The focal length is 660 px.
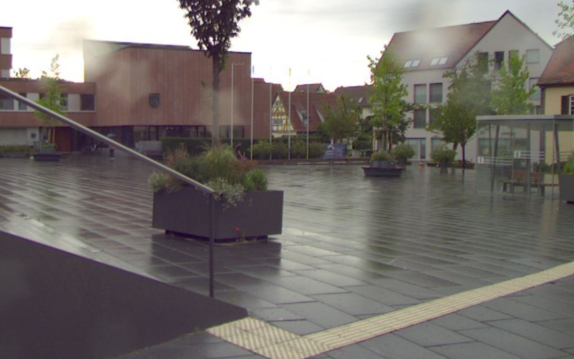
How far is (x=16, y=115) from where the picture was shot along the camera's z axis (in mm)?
57962

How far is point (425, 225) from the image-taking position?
1415 centimetres

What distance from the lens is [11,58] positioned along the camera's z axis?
221 feet

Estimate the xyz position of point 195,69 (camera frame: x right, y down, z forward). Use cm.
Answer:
(-824, -959, 5877)

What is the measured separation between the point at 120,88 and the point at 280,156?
1544cm

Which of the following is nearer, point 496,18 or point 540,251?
point 540,251

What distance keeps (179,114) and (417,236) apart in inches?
1894

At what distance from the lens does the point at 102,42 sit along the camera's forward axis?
66.1 metres

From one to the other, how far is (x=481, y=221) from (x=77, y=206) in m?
8.83

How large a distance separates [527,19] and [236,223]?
241 feet

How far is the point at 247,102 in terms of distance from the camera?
62.1 m

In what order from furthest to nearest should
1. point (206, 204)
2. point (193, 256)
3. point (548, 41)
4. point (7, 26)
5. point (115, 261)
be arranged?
point (548, 41), point (7, 26), point (206, 204), point (193, 256), point (115, 261)

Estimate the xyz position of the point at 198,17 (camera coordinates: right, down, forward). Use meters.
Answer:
(-1.37, -2.41, 10.07)

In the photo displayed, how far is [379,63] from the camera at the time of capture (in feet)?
124

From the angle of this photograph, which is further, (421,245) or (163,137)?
(163,137)

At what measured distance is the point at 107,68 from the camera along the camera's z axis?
196ft

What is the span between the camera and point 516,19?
3026 inches

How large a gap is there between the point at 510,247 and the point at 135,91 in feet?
157

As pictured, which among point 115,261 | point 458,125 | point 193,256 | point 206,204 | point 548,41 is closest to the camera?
point 115,261

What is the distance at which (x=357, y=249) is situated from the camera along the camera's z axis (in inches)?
394

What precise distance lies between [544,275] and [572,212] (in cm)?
1111

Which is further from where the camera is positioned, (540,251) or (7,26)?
(7,26)

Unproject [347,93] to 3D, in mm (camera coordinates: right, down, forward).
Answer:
(5517, -7879, 64746)
